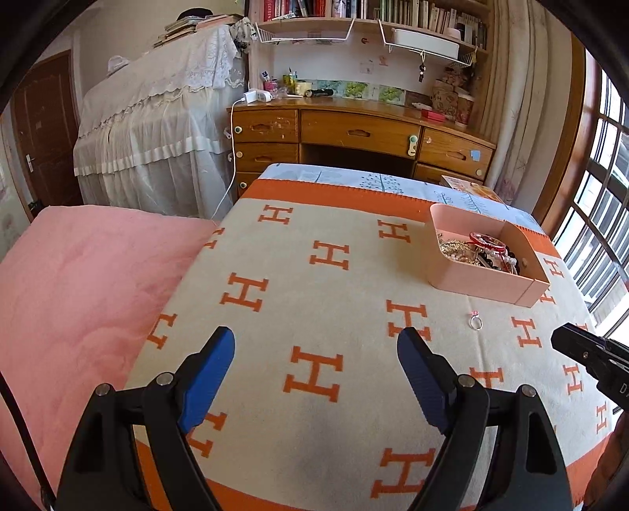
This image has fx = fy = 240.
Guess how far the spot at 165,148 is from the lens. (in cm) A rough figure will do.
94 centimeters
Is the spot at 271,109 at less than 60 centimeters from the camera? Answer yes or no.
No
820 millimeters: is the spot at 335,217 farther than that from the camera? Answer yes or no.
No
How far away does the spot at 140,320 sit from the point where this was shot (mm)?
361 millimeters
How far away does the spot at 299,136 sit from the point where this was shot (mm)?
925 millimeters
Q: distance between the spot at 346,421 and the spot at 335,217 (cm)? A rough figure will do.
27 centimeters
